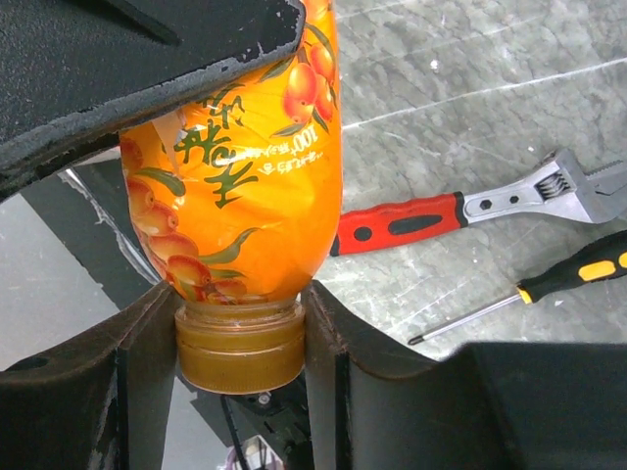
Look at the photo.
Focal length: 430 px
If the end effector travels 34cm straight along where it's pointed, does it stop short of the wrench at x=565, y=193? Answer yes or no. -> No.
For alignment with the wrench at x=565, y=193, what lateral step should the arm take? Report lengths in centimeters. Tell me briefly. -> Around 23.1cm right.
Measure how far the orange bottle at x=233, y=162 is from the gripper's fingertips. Report lengths in centimeters. Tell me briefly. -> approx 6.0cm
